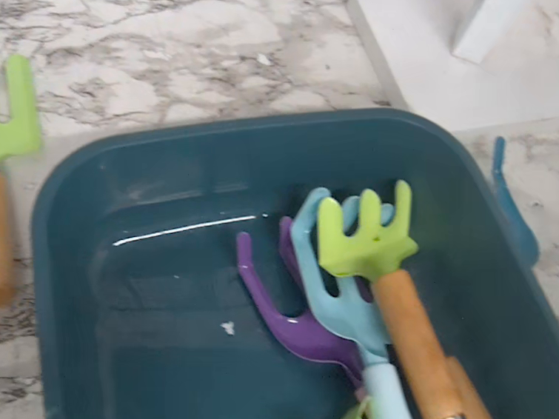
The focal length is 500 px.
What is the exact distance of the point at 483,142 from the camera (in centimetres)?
42.4

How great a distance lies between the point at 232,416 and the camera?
263mm

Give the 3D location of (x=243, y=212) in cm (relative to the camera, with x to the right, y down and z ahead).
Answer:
(-2.4, 0.4, 32.4)

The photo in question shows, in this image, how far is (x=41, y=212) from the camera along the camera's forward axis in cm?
22.8

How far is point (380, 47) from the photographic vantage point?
433 millimetres

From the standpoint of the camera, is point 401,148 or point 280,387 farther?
point 401,148

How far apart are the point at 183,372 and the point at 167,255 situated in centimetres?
7.0

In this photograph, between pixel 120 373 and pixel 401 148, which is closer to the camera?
pixel 120 373

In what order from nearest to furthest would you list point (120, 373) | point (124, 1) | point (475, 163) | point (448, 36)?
point (120, 373)
point (475, 163)
point (124, 1)
point (448, 36)

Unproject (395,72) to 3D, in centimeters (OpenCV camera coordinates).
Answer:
(8.7, -9.4, 42.1)

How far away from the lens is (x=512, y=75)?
454 millimetres

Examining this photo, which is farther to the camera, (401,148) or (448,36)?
(448,36)

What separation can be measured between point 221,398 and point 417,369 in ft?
0.351

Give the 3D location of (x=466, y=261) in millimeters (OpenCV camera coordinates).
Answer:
(106, 31, 302)

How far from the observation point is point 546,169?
0.429 m

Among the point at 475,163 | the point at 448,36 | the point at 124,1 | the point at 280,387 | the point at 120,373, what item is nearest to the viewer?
the point at 120,373

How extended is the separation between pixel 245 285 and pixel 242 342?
0.035 m

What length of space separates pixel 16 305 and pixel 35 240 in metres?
0.076

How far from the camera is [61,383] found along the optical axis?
0.190 meters

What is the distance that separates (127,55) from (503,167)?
0.951ft

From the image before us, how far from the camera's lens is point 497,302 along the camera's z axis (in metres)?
0.282

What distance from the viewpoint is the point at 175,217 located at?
305mm

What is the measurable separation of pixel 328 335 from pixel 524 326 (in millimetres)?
100
